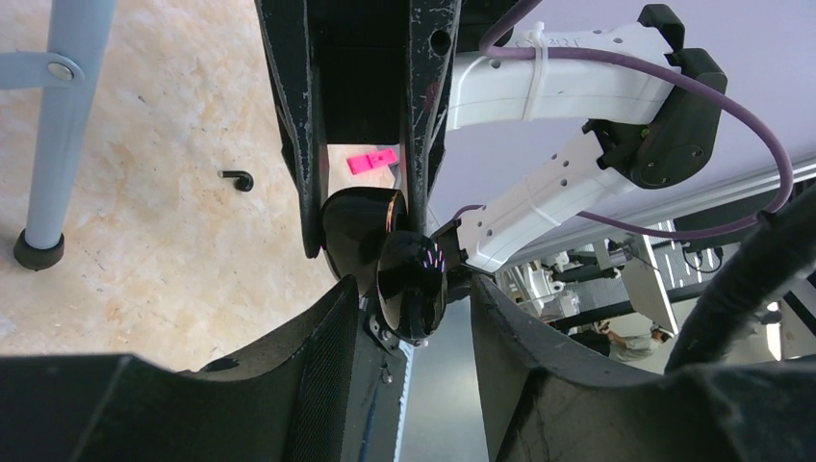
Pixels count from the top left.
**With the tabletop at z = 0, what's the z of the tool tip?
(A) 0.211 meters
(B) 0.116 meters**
(A)

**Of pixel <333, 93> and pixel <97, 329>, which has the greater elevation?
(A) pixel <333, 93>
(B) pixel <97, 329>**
(A)

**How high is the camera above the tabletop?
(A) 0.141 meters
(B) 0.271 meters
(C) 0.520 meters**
(B)

